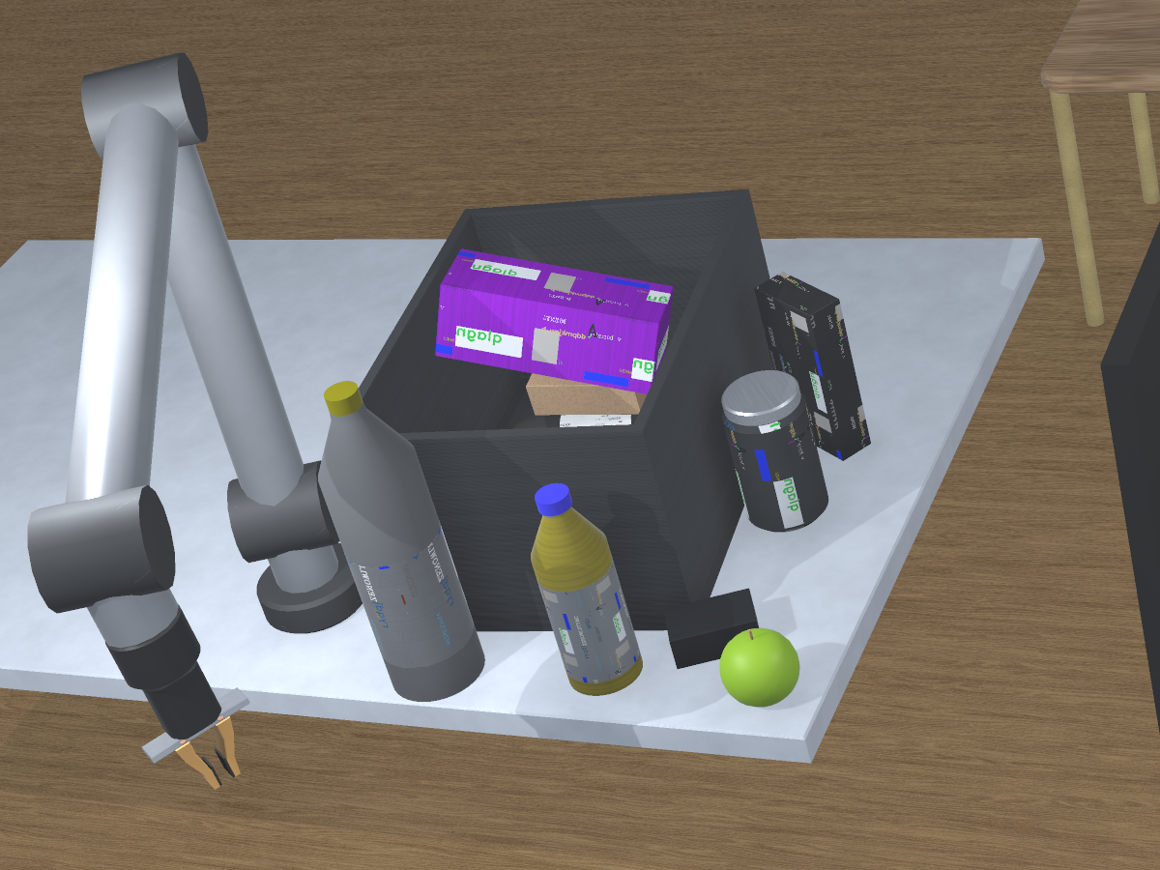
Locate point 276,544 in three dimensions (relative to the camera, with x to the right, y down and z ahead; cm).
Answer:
(-28.2, 10.2, 244.8)

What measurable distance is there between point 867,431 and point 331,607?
1.765 ft

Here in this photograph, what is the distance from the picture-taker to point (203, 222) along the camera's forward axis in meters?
2.310

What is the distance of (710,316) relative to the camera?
241.4cm

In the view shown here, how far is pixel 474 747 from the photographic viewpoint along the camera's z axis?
148.34 inches

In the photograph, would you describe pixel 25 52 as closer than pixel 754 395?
No

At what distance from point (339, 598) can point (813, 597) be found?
1.491 feet

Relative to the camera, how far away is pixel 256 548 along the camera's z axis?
8.037 ft

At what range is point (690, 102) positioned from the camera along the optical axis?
5.286 m

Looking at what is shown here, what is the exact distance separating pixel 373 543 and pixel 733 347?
424 millimetres

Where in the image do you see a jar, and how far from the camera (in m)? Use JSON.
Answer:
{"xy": [774, 450], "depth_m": 2.383}

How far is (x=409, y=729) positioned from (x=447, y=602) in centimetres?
155.1

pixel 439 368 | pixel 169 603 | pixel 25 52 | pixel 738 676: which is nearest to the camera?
pixel 169 603

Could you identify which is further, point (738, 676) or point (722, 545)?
point (722, 545)

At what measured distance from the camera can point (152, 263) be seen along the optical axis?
7.000 ft

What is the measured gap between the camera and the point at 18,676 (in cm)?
256.9

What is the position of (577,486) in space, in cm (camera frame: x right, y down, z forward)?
(-0.2, 4.5, 229.1)

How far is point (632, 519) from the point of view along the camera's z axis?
7.531 feet
